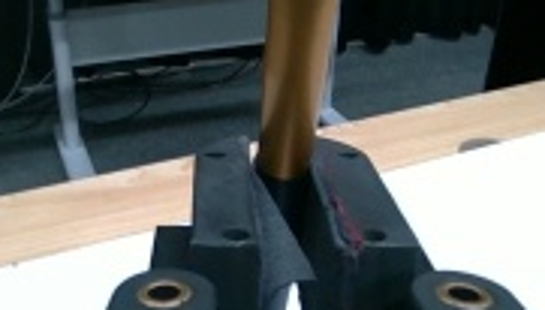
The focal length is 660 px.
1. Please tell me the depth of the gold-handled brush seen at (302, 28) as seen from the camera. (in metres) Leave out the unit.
0.09
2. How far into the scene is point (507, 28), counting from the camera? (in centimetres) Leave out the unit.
152
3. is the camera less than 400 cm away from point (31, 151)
Yes
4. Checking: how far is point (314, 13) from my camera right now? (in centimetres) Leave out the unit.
9
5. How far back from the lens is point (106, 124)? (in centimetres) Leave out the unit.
189
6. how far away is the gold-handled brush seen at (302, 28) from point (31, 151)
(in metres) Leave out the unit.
1.83
